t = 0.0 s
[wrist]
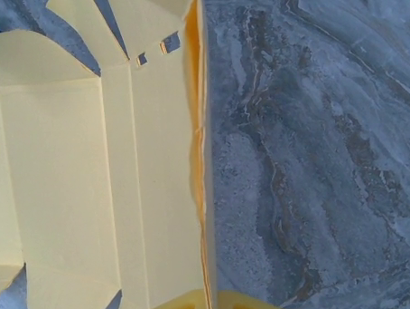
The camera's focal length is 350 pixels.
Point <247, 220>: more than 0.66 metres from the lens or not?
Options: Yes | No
No
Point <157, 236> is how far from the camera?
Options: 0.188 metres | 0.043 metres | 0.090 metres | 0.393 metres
0.188 metres
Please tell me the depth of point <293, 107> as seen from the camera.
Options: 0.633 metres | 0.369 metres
0.369 metres
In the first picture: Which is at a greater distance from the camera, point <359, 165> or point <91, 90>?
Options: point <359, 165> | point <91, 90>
point <359, 165>
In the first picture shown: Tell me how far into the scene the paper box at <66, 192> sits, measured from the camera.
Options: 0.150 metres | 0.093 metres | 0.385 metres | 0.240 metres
0.240 metres
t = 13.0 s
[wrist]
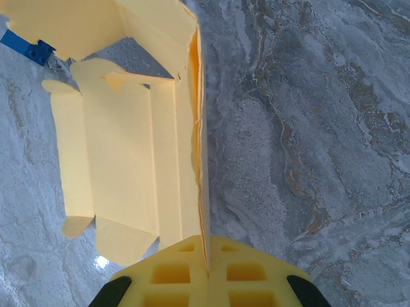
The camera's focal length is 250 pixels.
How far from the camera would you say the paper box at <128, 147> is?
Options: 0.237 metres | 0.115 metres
0.237 metres
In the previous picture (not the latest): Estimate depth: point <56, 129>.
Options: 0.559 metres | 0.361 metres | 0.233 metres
0.233 metres
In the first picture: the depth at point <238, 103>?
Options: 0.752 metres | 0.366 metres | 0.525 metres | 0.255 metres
0.366 metres
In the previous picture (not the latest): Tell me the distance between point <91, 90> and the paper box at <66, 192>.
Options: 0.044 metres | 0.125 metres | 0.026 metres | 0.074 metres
0.074 metres
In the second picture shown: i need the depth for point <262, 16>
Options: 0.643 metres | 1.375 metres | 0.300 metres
0.300 metres
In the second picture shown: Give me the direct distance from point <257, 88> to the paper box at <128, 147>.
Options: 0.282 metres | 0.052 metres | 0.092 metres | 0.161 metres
0.161 metres
